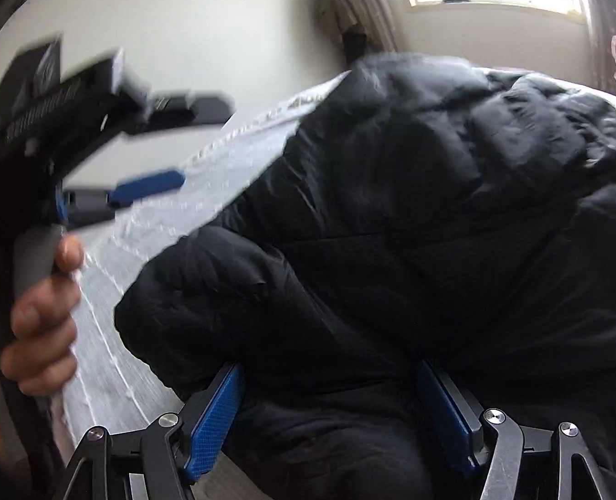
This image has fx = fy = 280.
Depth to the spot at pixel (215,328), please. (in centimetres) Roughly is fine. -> 11 centimetres
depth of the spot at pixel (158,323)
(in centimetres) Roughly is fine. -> 11 centimetres
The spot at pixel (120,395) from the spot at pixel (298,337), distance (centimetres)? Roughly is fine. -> 29 centimetres
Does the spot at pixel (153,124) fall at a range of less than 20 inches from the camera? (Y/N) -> Y
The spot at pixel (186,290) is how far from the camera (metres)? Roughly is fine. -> 0.12 metres
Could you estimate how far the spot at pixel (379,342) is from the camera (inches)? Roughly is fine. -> 4 inches
